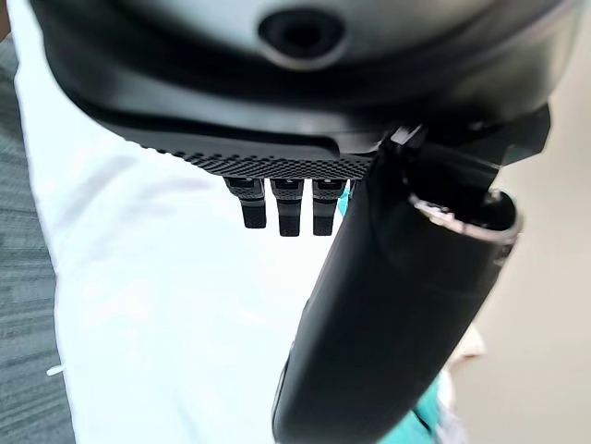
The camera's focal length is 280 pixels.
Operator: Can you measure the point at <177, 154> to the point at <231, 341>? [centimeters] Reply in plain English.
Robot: The distance from the point at <177, 154> to the point at <231, 341> is 20.8 cm.
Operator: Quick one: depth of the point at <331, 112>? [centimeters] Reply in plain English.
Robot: The estimated depth of the point at <331, 112> from the camera is 5.5 cm.
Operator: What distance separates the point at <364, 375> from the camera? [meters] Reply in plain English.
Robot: In this image, the depth of the point at <364, 375> is roughly 0.074 m.
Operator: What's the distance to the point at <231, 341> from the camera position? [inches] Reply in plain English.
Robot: From the lens, the point at <231, 341> is about 9.6 in away.
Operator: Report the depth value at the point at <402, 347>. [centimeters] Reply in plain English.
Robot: The distance from the camera to the point at <402, 347> is 6.8 cm.
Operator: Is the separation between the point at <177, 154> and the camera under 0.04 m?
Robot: no
